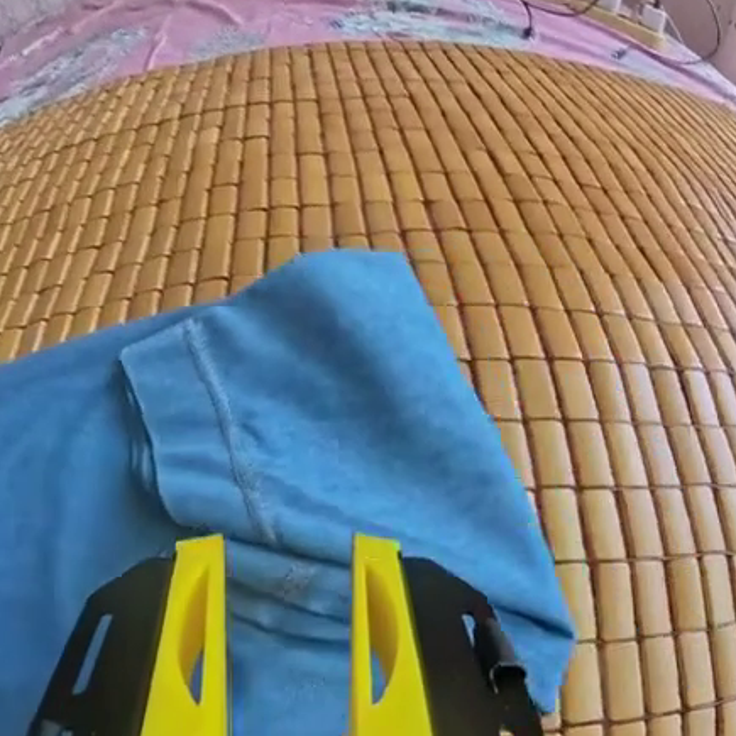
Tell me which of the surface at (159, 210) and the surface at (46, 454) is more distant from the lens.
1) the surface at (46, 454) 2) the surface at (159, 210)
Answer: 2
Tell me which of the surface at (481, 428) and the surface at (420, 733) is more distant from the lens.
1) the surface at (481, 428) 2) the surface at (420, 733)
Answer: 1
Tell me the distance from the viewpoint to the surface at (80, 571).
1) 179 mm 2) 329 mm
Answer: 1
